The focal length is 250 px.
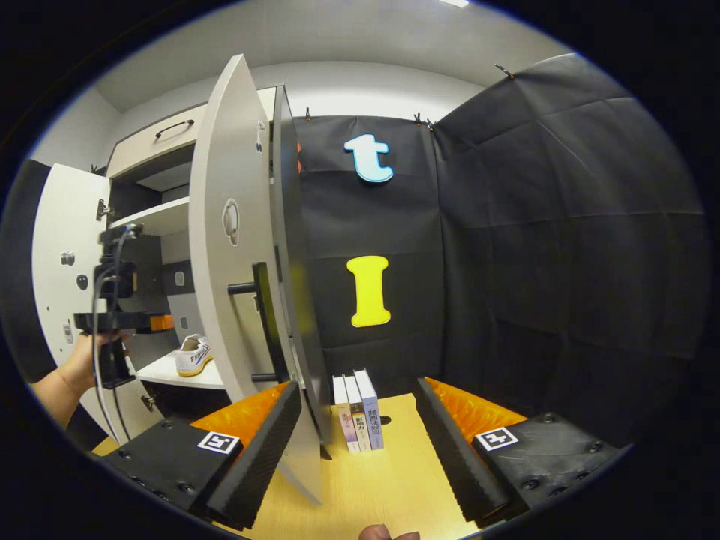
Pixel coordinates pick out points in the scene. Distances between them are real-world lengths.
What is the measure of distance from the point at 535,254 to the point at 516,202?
0.207m

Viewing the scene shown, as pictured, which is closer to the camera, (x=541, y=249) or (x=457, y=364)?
(x=541, y=249)

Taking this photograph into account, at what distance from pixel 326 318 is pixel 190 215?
847 millimetres

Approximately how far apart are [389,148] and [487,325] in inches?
37.95

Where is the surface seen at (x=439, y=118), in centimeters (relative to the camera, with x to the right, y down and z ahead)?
(45.1, -96.9, 104.5)

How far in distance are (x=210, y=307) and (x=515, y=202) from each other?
33.76 inches

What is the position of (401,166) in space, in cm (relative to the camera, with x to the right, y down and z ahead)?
(19.0, -53.0, 98.8)

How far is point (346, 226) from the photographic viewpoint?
94.8 cm

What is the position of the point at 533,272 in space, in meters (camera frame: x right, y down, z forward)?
(0.554, 0.005, 0.624)

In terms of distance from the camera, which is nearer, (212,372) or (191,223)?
(191,223)

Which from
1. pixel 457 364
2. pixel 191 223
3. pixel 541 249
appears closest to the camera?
pixel 191 223

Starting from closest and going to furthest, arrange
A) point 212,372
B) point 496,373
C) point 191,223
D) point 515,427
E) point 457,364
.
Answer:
point 515,427 → point 191,223 → point 212,372 → point 496,373 → point 457,364

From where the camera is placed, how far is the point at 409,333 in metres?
1.028

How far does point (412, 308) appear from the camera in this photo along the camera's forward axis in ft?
3.364

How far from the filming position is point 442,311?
1057 millimetres

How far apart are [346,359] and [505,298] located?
0.703 meters

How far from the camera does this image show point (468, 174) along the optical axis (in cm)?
84.0

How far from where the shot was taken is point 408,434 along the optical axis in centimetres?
59.7

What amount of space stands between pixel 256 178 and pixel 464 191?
84.4 centimetres

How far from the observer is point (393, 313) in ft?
3.306

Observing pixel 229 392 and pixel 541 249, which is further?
pixel 541 249

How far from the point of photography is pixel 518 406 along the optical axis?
630 millimetres

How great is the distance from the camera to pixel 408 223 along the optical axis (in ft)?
3.287
